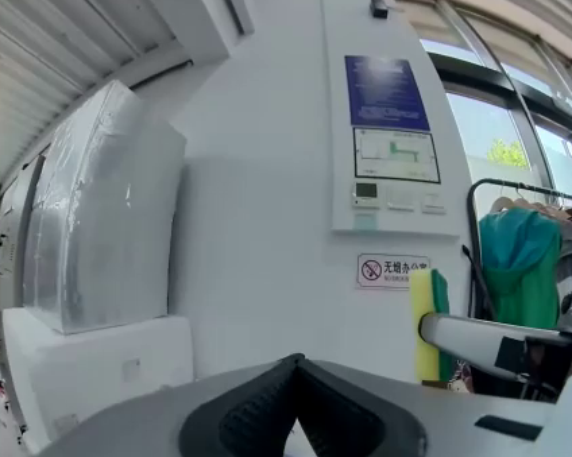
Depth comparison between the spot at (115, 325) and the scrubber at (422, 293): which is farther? That would be the spot at (115, 325).
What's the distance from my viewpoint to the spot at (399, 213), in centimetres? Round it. The camera is 60 cm from the spot at (399, 213).
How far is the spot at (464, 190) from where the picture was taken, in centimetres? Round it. Close to 58 cm.
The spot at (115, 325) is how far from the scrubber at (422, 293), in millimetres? About 666 mm apart.
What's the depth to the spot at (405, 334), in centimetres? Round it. Roughly 53 cm.
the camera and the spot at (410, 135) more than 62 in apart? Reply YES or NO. NO
